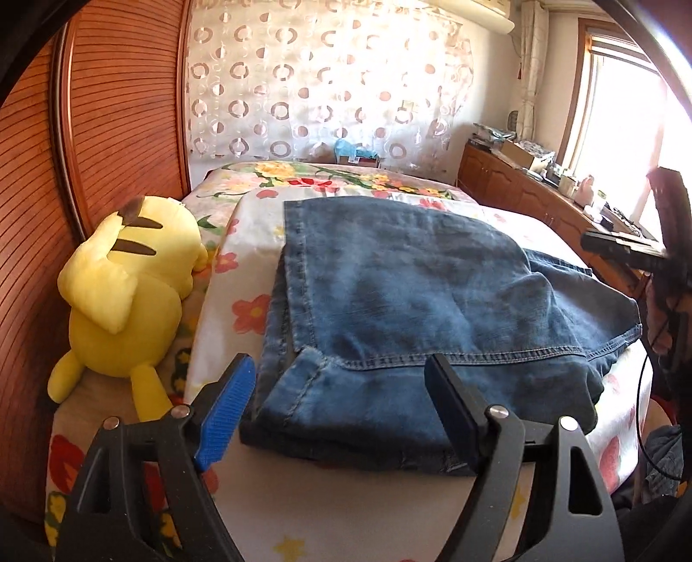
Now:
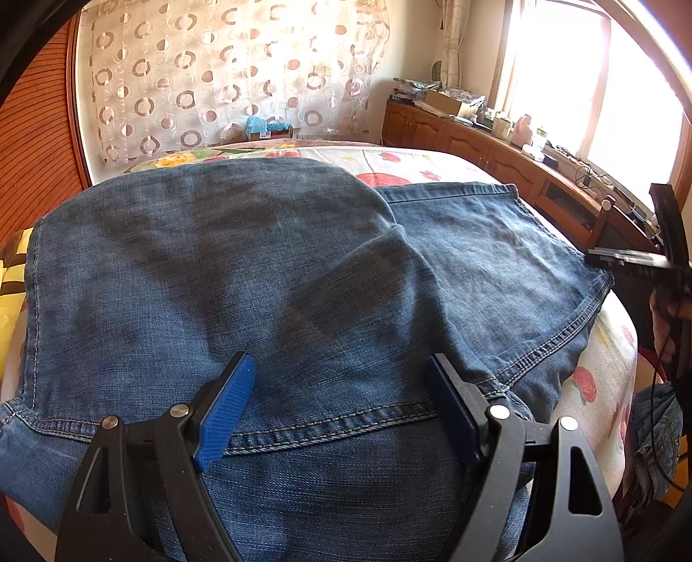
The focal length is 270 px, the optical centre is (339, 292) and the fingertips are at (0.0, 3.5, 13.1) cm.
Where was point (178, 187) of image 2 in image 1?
[424, 221]
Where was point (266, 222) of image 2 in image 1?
[479, 260]
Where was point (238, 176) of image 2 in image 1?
[458, 225]
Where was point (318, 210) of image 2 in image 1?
[501, 258]
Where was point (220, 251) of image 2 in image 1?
[456, 271]
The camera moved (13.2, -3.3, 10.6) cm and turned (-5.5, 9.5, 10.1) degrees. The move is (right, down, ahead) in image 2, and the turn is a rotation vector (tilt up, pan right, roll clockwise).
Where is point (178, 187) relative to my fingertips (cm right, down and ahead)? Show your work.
Same point in image 1: (424, 221)
Lens distortion: too large to triangulate
Estimated depth ~ 15.3 cm
Right of the camera ~ -11.1 cm
Down from the camera ~ -7.3 cm
From the fingertips = (right, down, depth) - fingertips = (-11.1, -7.3, 15.3) - (0.0, 3.5, 13.1) = (-11.1, -10.8, 2.2) cm
Would closing now pinch that exact spot? no
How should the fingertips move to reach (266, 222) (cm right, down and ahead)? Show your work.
Same point in image 1: (479, 260)
Lens distortion: too large to triangulate
Estimated depth ~ 15.7 cm
Right of the camera ~ -4.4 cm
Down from the camera ~ -4.3 cm
From the fingertips = (right, down, depth) - fingertips = (-4.4, -4.3, 15.7) - (0.0, 3.5, 13.1) = (-4.4, -7.8, 2.6) cm
Would closing now pinch that exact spot? no
